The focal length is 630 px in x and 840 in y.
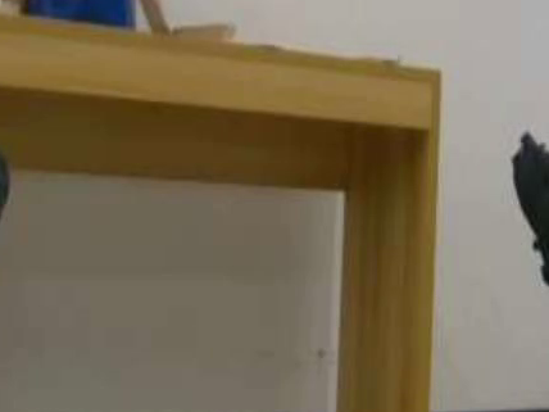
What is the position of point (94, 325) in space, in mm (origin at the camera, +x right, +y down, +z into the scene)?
(-473, 233, 1605)

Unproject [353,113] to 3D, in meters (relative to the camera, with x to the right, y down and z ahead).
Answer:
(0.168, -0.152, 1.376)

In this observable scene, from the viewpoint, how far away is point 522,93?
6.736ft

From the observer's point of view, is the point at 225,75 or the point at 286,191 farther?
the point at 286,191

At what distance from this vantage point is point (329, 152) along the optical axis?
5.639 ft

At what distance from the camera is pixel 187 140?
61.89 inches

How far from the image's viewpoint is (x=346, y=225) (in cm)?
171.9

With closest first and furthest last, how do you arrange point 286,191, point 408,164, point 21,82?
point 21,82, point 408,164, point 286,191

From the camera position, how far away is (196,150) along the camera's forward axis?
1583 millimetres

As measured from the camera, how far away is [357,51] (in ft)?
6.042

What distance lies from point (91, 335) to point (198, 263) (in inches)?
12.43

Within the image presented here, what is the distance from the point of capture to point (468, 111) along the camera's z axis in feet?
6.508

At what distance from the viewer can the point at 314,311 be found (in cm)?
181.9

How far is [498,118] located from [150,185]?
3.621 ft

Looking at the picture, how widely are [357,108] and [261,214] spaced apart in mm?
475

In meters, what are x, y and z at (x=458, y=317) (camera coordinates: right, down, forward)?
(0.553, 0.252, 1.971)

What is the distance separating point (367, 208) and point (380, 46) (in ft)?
1.470

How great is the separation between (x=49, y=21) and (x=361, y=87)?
26.10 inches

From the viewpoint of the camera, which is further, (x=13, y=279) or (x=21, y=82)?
(x=13, y=279)

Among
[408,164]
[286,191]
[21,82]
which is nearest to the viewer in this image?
[21,82]

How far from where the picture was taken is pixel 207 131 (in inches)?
62.57

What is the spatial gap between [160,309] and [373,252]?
0.569 meters

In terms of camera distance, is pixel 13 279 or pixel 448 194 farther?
pixel 448 194
